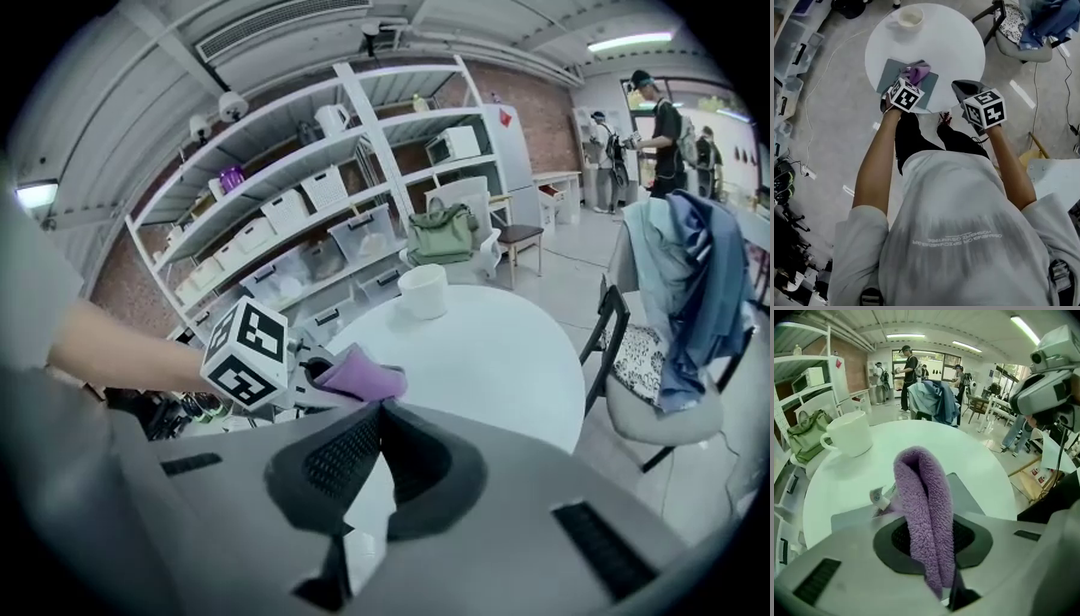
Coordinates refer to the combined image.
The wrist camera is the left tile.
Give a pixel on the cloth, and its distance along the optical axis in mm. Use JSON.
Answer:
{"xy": [357, 375], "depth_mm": 224}

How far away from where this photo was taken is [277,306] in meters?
1.220

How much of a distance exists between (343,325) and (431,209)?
41.42 inches

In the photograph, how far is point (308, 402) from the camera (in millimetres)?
184

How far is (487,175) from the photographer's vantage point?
1.333 metres

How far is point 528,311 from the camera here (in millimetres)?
283

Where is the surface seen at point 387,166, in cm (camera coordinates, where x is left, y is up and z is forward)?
(-2.5, 97.9, 104.7)

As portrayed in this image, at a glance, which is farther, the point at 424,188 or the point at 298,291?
the point at 424,188

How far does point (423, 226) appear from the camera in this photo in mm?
1187

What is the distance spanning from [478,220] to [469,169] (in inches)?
39.19

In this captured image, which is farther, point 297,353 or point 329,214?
point 329,214

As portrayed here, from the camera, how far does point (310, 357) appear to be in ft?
0.757

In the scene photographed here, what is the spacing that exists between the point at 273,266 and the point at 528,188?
2462 mm

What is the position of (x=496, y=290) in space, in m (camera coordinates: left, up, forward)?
(-0.252, 0.045, 0.371)

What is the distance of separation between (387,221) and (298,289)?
774 millimetres

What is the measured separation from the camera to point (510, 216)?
1.398m

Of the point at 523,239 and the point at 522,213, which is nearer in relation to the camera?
the point at 523,239

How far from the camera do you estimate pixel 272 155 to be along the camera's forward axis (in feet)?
3.935
